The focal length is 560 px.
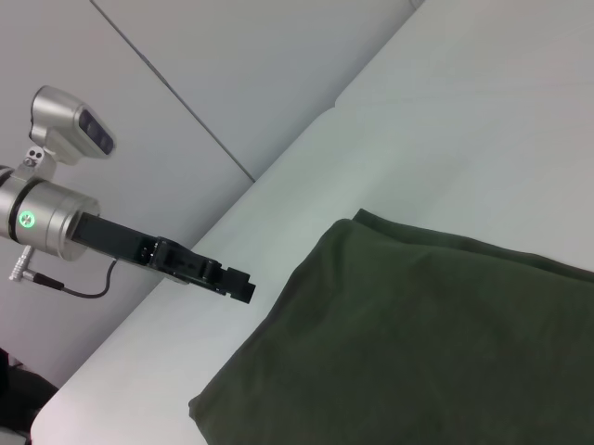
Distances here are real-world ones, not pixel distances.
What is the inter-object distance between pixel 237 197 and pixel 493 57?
39.5 centimetres

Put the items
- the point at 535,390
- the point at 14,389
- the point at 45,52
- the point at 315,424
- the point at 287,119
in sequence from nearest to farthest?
1. the point at 535,390
2. the point at 315,424
3. the point at 45,52
4. the point at 287,119
5. the point at 14,389

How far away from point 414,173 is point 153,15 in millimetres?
429

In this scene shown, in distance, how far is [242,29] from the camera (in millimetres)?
794

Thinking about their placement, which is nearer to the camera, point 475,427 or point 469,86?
point 475,427

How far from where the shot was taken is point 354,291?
0.441 meters

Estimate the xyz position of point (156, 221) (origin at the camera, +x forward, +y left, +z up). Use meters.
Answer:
(0.777, 0.201, 0.005)

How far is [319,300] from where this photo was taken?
461 mm

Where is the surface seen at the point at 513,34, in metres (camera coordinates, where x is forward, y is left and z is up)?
(0.609, -0.227, 0.204)

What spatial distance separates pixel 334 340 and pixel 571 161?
21.3cm

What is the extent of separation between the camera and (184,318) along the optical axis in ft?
2.091

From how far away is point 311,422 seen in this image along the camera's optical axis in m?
0.377

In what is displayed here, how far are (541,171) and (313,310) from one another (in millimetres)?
204

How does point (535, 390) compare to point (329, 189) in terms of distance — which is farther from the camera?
point (329, 189)

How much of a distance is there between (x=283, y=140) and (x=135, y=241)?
0.430m

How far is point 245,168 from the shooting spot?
822 millimetres

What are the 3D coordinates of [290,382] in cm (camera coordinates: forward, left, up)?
(41.9, 0.8, -11.7)

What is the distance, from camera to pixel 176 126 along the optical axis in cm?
77.2

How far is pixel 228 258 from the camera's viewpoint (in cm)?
67.7

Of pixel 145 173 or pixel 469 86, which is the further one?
pixel 145 173

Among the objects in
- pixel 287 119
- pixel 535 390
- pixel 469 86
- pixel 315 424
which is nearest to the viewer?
pixel 535 390

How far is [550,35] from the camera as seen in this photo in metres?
0.555

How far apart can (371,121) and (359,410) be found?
1.360 feet
